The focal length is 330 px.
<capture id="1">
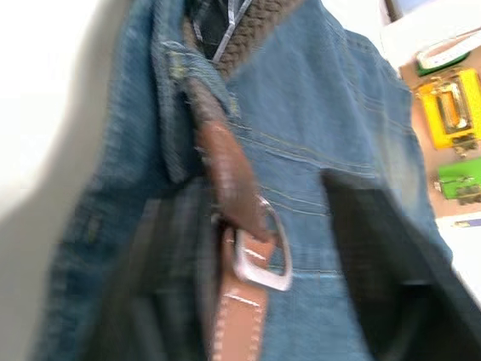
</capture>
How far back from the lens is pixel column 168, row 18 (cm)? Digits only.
12.0
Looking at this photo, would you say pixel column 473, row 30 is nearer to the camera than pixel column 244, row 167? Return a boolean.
False
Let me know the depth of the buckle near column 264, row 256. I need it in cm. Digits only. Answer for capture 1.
10.2
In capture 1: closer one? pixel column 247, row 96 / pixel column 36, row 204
pixel column 36, row 204
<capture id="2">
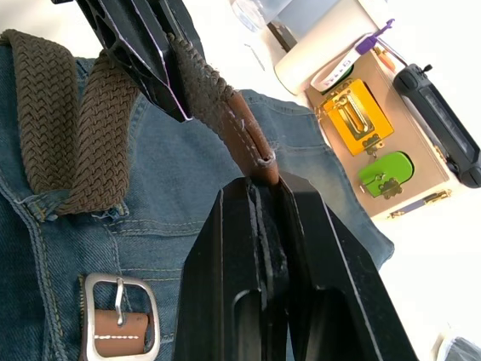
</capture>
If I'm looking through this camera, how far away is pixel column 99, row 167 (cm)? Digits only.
16.3
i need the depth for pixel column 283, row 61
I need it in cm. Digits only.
54.9
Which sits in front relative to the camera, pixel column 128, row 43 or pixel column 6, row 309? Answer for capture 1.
pixel column 6, row 309
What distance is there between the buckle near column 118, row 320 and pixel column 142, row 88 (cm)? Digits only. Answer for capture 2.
11.1
